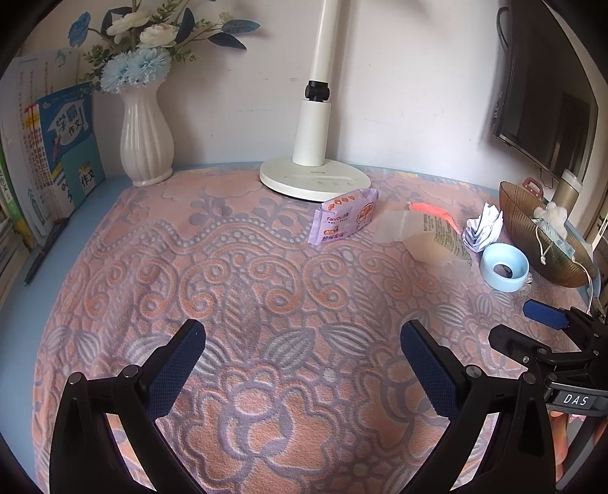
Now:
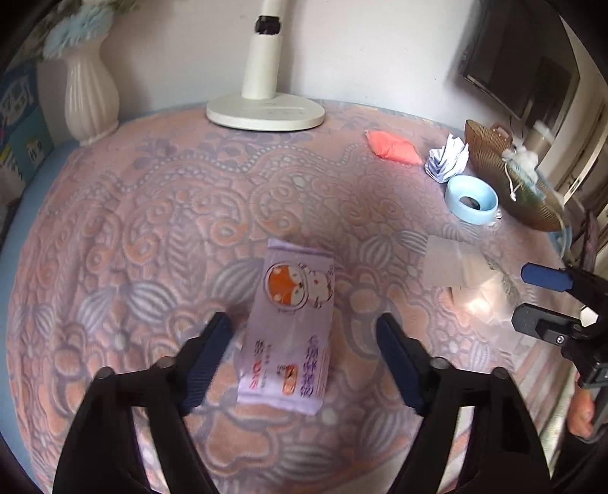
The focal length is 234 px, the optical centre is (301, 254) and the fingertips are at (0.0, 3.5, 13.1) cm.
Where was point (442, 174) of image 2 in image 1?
[478, 244]
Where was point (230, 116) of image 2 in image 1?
[283, 183]
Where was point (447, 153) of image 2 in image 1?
[483, 222]
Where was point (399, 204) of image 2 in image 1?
[438, 278]
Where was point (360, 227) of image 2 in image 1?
[401, 301]
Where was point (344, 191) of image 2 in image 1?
[388, 267]
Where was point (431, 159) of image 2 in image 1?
[468, 229]
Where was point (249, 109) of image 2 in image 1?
[300, 177]
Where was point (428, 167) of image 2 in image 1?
[465, 236]
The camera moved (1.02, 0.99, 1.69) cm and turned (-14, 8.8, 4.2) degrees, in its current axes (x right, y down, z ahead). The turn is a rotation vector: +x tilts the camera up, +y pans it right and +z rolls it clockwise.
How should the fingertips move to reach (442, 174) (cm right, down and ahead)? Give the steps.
In image 1: (478, 244)
Lens distortion: too large to triangulate
Depth by eye: about 23.4 cm
Right of the camera: about 17.1 cm
Down from the camera: about -9.7 cm
From the fingertips = (right, down, depth) - fingertips = (17.1, -9.7, 23.4) - (0.0, 3.5, 13.1) = (17.1, -13.2, 10.3) cm
Between the fingers? no
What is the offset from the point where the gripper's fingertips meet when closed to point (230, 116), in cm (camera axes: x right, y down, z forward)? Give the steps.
In image 1: (283, 183)
Lens distortion: too large to triangulate
Depth by eye: about 21.7 cm
Right of the camera: about -7.8 cm
Down from the camera: about -15.2 cm
From the fingertips = (right, down, depth) - fingertips = (-7.8, -15.2, 21.7) - (0.0, 3.5, 13.1) = (-7.8, -18.7, 8.6) cm
Between the fingers? no
